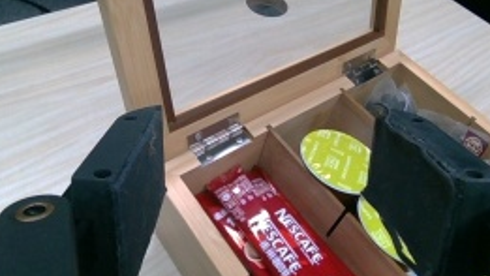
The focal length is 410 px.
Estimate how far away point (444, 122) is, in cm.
29.5
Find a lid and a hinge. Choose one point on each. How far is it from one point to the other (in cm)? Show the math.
Lid: pixel (235, 36), depth ~ 24.5 cm
Hinge: pixel (224, 136), depth ~ 25.2 cm
Gap across the image ~ 6.0 cm
Depth gap = 25.2 - 24.5 = 0.7 cm
Distance = sqrt(gap across the image**2 + depth gap**2) = sqrt(6.0**2 + 0.7**2) = 6.0 cm
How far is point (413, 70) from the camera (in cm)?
32.0
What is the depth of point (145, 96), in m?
0.21
